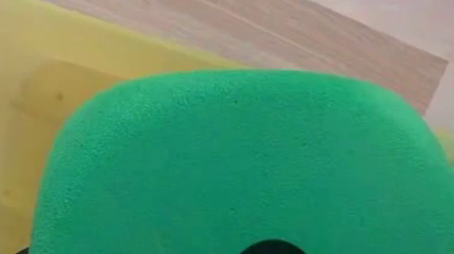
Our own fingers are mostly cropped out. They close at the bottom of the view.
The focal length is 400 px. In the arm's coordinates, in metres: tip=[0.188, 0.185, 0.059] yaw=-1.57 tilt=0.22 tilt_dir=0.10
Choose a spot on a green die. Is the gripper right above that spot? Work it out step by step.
Green die: at (246, 235)
Going straight down, the gripper lands at: (247, 238)
Error right in the image: about -0.003 m
Error up in the image: about 0.015 m
Image right, in the arm's axes = (cos(yaw), sin(yaw)) = (cos(-1.57), sin(-1.57)) = (0.001, -1.000)
Image up, in the arm's axes = (-sin(yaw), cos(yaw)) = (1.000, 0.001)
Move = error right * image right + error up * image up = -0.003 * (0.001, -1.000) + 0.015 * (1.000, 0.001) = (0.015, 0.003) m
Goal = tip + move = (0.188, 0.185) + (0.015, 0.003) = (0.203, 0.188) m
Distance to move = sqrt(0.015^2 + 0.003^2) = 0.015 m
Lined up (within 0.02 m)? 0.015 < 0.02, so yes
